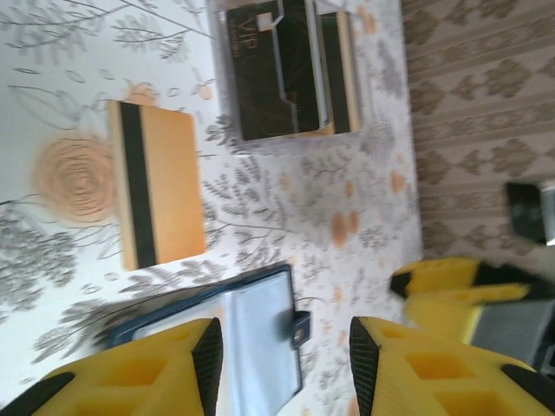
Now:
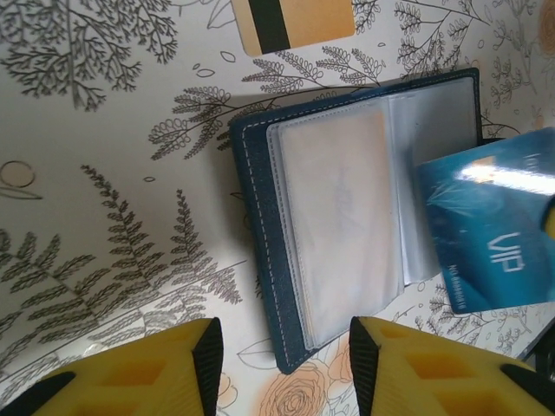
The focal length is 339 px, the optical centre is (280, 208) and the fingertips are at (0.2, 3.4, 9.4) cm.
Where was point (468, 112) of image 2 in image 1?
[285, 294]
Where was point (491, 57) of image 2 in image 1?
[300, 254]
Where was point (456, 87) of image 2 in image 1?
[275, 280]
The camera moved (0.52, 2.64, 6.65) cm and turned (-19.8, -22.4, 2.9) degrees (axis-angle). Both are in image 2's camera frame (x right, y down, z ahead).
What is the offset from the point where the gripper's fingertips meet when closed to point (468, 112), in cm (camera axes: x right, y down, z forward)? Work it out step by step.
In image 1: (285, 294)
Lens distortion: small
Without the rotation = (285, 294) rotated by (19.8, 22.4, -2.9) degrees = (427, 172)
Disparity in y = 172 − 112 = 60 px
Pixels from centre = 172 − 208 = -36 px
Depth = (focal length × move down − pixels from centre × move ahead) / disparity = (339 × 2.64 − (-36) × 6.65) / 60 = (894.96 − (-239.4)) / 60 = 1134.36 / 60 = 18.9 cm
Right of the camera ≈ 10.7 cm
Down from the camera ≈ -5.4 cm
Offset = (right, down, depth) − fingertips = (10.7, -5.4, 18.9) − (0.2, 3.4, 9.4) = (10.5, -8.8, 9.5) cm
Between the fingers? no
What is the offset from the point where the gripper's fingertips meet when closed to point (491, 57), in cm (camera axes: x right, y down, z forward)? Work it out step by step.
In image 1: (300, 254)
Lens distortion: small
Without the rotation = (300, 254) rotated by (19.8, 22.4, -2.9) degrees = (446, 127)
Disparity in y = 127 − 57 = 70 px
Pixels from centre = 127 − 208 = -81 px
Depth = (focal length × move down − pixels from centre × move ahead) / disparity = (339 × 2.64 − (-81) × 6.65) / 70 = (894.96 − (-538.65)) / 70 = 1433.61 / 70 = 20.5 cm
Right of the camera ≈ 13.0 cm
Down from the camera ≈ -9.2 cm
Offset = (right, down, depth) − fingertips = (13.0, -9.2, 20.5) − (0.2, 3.4, 9.4) = (12.8, -12.6, 11.1) cm
Between the fingers? no
